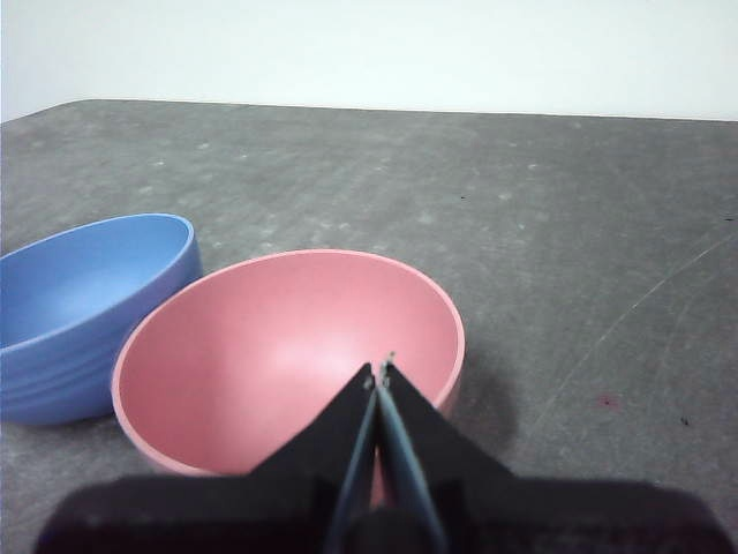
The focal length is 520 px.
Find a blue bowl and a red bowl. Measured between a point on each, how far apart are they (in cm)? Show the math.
Blue bowl: at (81, 285), depth ≈ 34.3 cm
Red bowl: at (236, 362), depth ≈ 28.2 cm
Gap across the image ≈ 12.5 cm
Depth gap = 34.3 - 28.2 = 6.1 cm
Distance = √(gap across the image² + depth gap²) = √(12.5² + 6.1²) = 13.9 cm
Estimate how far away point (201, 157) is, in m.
0.65
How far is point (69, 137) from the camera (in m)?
0.75
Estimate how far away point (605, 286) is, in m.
0.37
